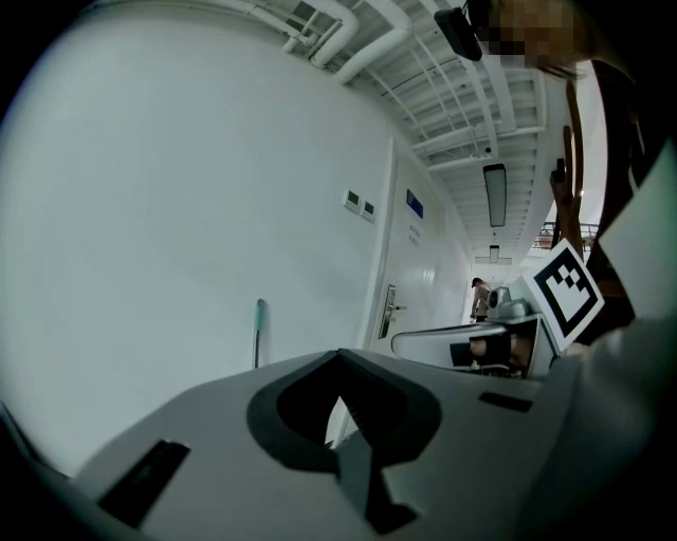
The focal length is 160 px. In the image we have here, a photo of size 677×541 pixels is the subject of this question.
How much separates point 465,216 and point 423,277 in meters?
2.168

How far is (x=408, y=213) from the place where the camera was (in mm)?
1077

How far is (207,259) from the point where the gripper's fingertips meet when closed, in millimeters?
476

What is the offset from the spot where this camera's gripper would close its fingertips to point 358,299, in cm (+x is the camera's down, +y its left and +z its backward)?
(9.2, -9.2, -68.4)

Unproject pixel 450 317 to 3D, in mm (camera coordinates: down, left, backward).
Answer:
(766, -1829, -2246)

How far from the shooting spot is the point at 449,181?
1.705 meters

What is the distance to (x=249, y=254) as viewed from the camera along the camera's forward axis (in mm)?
462

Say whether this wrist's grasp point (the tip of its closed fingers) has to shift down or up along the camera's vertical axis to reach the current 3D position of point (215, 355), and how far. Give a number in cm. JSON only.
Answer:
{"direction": "down", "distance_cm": 21.3}

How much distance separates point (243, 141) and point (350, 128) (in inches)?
23.02

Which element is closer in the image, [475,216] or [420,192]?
[420,192]

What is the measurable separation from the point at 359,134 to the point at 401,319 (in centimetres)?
123.4

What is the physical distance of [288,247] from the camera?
0.548 m

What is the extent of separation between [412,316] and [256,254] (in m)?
1.211

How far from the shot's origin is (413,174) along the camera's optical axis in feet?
3.701

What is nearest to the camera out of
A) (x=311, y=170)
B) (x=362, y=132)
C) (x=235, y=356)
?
(x=235, y=356)

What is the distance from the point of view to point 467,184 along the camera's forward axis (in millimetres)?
1627

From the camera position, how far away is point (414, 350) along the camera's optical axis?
13.4 cm

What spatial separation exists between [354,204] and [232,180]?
52.3cm

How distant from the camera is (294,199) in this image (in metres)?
0.548

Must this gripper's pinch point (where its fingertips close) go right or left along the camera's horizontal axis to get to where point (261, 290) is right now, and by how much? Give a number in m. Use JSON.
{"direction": "left", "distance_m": 0.260}

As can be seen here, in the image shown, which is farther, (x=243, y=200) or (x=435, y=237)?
(x=435, y=237)

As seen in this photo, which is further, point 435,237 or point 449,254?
point 449,254

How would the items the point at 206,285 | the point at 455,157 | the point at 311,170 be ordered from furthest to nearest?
the point at 455,157, the point at 311,170, the point at 206,285

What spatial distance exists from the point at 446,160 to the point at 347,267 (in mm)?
1757

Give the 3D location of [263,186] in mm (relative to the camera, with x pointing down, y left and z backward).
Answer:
(-284, 249, -471)

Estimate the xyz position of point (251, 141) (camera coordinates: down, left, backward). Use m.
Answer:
(-0.447, 0.298, -0.417)

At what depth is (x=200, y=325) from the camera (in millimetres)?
369
